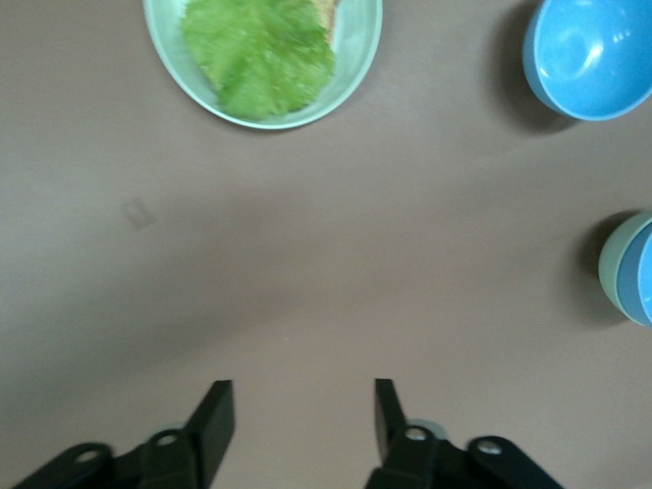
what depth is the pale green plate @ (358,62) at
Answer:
The camera is 14.2 inches from the pale green plate @ (358,62).
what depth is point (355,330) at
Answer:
The camera is 17.6 inches from point (355,330).
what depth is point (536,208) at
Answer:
The camera is 17.0 inches from point (536,208).
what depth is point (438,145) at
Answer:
The camera is 15.9 inches from point (438,145).
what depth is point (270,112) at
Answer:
The camera is 13.9 inches from point (270,112).
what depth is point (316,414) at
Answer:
The camera is 18.6 inches from point (316,414).
